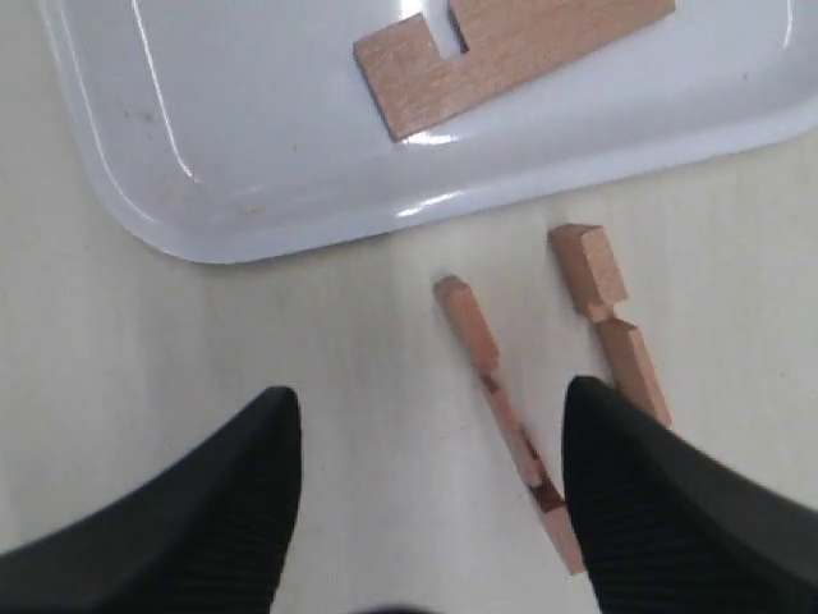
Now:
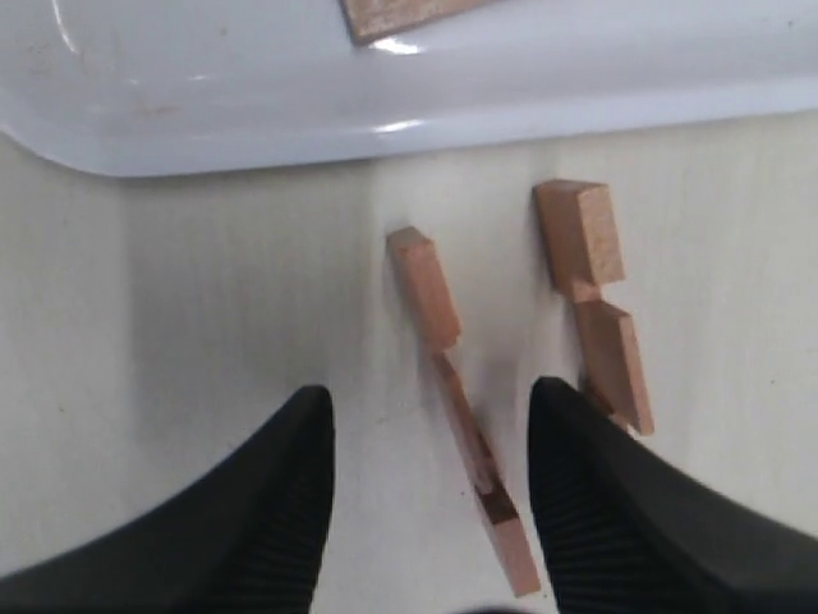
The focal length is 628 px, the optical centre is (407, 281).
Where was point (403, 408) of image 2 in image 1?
[462, 426]
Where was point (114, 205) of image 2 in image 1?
[223, 286]
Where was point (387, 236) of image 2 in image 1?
[434, 285]
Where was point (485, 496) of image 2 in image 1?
[535, 489]
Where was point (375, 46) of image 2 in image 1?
[408, 142]
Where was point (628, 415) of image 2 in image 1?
[648, 408]
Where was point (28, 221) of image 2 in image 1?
[161, 305]
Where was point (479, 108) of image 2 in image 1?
[495, 178]
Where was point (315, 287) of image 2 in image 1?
[380, 332]
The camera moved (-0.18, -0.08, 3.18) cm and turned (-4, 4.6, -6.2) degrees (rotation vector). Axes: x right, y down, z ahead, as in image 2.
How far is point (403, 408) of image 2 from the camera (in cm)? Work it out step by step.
In image 1: (462, 426)
Lens distortion: small
Without the rotation = (462, 426) rotated by (4, -4.6, 6.2) degrees = (398, 382)
Disparity in y = 382 - 408 = -26 px
Pixels from centre = 382 - 281 = 101 px
Depth = (focal length · move down - pixels from centre · move ahead) / disparity = (628 · (-0.08) - 101 · 3.18) / (-26) = (-50.24 - 321.18) / (-26) = -371.42 / (-26) = 14.3 cm
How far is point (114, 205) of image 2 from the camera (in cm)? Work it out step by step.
In image 1: (223, 286)
Lens distortion: small
Without the rotation = (223, 286) rotated by (4, -4.6, 6.2) degrees = (169, 218)
Disparity in x = 169 - 114 = 55 px
Pixels from centre = 169 - 407 = -238 px
Depth = (focal length · move right - pixels from centre · move ahead) / disparity = (628 · (-0.18) - (-238) · 3.18) / 55 = (-113.04 - (-756.84)) / 55 = 643.8 / 55 = 11.7 cm
